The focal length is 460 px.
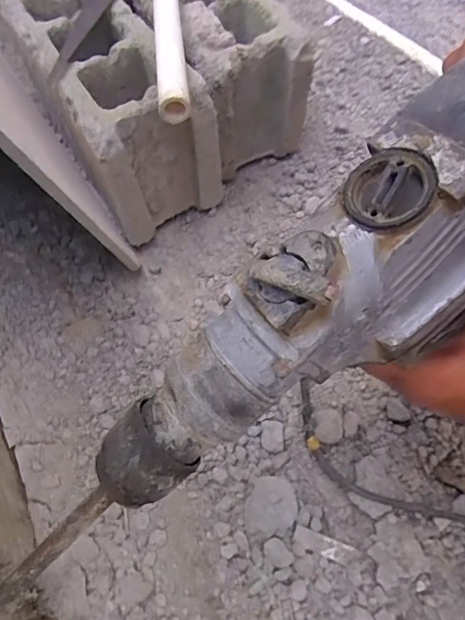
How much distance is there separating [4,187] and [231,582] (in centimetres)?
60.5

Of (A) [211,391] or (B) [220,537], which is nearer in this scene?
(A) [211,391]

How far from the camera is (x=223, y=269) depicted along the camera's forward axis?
635mm

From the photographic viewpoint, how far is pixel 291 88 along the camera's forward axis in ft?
1.91

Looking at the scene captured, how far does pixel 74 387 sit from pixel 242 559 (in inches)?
9.98

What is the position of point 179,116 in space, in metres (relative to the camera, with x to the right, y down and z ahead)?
(-0.055, -0.201, 0.451)

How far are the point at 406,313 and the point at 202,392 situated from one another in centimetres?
12.2

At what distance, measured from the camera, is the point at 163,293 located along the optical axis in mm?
614

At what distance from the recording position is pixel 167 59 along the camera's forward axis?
467mm

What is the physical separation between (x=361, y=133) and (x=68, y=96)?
1.526 ft

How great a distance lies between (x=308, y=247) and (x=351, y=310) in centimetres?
3.9

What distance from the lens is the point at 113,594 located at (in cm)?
43.8

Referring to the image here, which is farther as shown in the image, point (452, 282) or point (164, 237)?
point (164, 237)

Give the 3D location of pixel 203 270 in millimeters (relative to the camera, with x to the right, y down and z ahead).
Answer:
(-42, -59, 633)

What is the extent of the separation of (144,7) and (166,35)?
0.15m

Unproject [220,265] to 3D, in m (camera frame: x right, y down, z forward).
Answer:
(-0.020, -0.066, 0.637)

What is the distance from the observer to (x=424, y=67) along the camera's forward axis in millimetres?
795

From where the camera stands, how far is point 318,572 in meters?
0.48

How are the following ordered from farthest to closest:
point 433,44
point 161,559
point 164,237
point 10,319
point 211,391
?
point 433,44 → point 164,237 → point 10,319 → point 161,559 → point 211,391

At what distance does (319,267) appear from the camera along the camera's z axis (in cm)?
23.4

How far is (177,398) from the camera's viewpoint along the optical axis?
262mm

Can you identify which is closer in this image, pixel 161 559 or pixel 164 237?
pixel 161 559

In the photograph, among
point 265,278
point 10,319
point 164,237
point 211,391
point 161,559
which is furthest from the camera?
point 164,237
